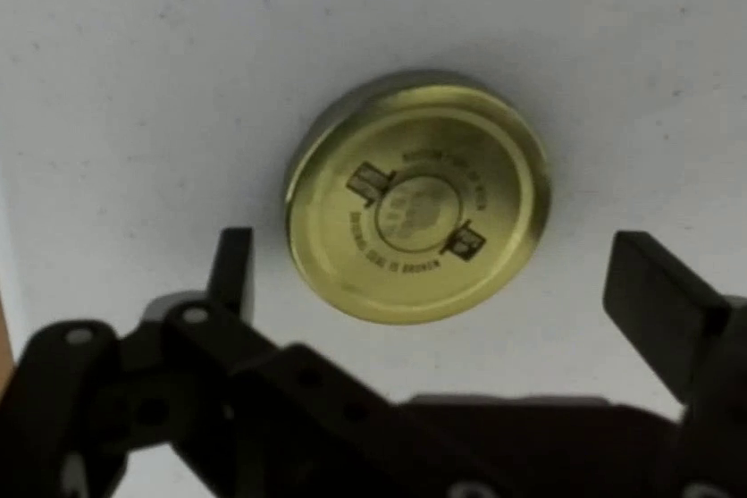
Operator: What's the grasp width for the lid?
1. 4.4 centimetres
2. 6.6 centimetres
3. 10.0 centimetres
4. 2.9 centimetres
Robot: 2.
